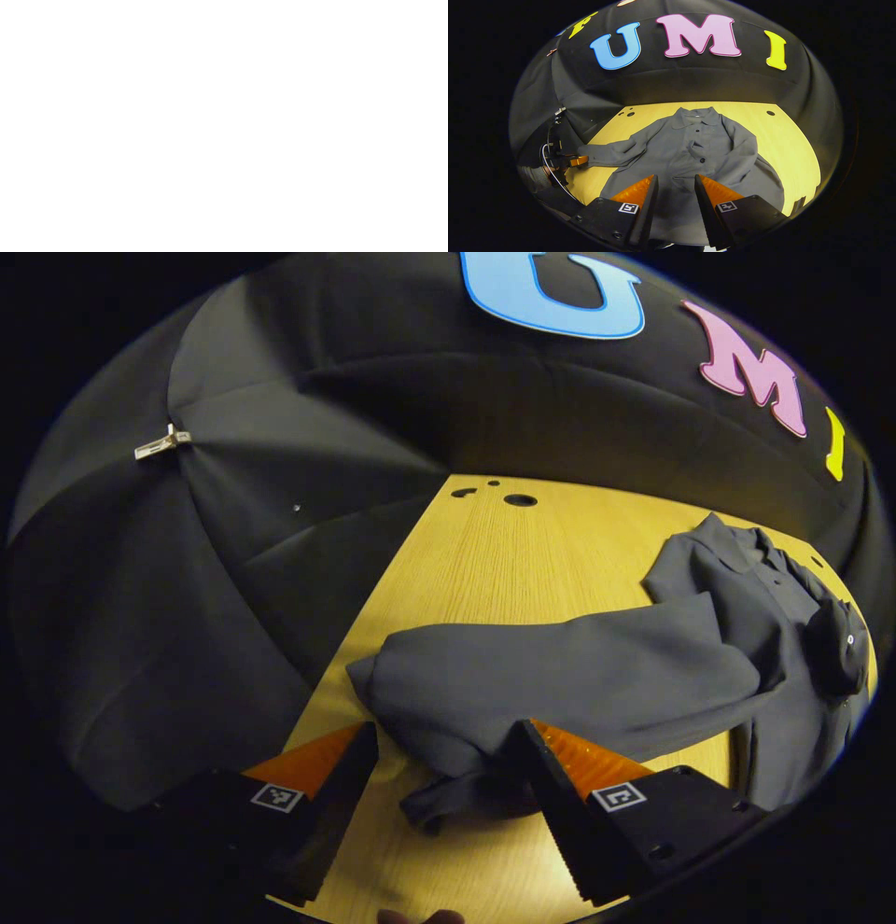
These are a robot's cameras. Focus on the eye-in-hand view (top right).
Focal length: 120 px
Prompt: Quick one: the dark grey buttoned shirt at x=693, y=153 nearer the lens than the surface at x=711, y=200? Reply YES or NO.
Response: NO

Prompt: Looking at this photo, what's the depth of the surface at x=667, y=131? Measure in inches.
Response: The surface at x=667, y=131 is at a depth of 19.6 inches.

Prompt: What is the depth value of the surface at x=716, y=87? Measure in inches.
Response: The z-distance from the camera to the surface at x=716, y=87 is 22.3 inches.

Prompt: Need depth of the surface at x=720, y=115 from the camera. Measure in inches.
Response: Measured from the camera, the surface at x=720, y=115 is 20.0 inches away.

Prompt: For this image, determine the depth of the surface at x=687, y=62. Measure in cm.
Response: The surface at x=687, y=62 appears at a camera distance of 46.2 centimetres.

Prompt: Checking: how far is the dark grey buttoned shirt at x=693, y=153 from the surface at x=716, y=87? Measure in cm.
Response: Taking depth into account, the dark grey buttoned shirt at x=693, y=153 and the surface at x=716, y=87 are 47.9 centimetres apart.

